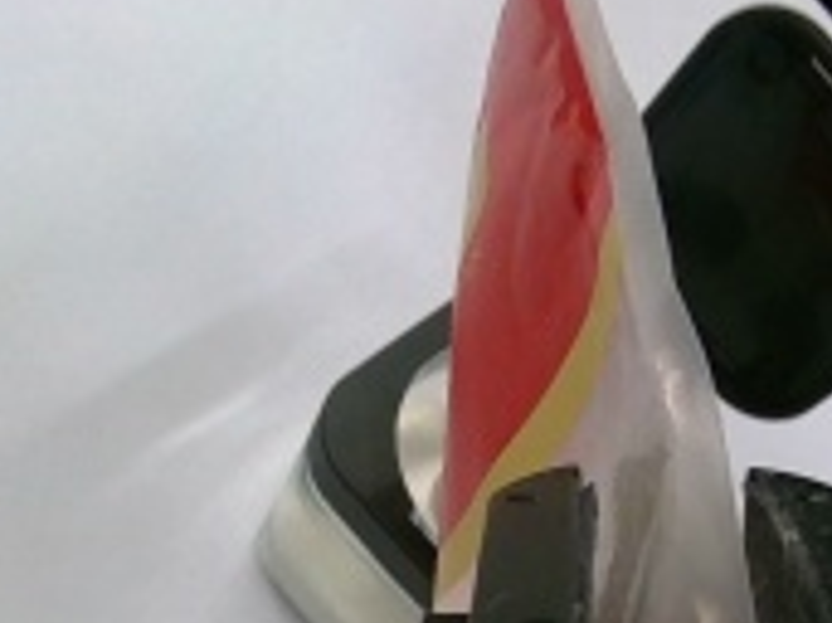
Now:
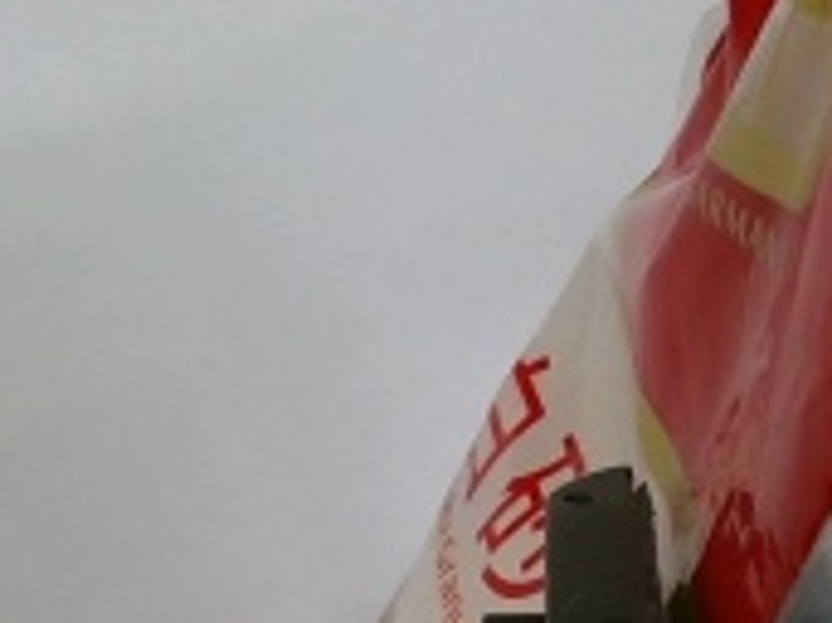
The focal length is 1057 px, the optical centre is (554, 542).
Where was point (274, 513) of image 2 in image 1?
out of view
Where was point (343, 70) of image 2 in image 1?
out of view
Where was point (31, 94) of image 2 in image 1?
out of view
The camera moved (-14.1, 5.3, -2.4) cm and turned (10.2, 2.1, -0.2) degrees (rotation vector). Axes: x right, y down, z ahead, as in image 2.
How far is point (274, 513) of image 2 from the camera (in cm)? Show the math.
Same point in image 1: out of view, so can't triangulate
Depth ≈ 24.1 cm
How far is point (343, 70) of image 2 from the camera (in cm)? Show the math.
Same point in image 1: out of view, so can't triangulate
Depth ≈ 31.7 cm
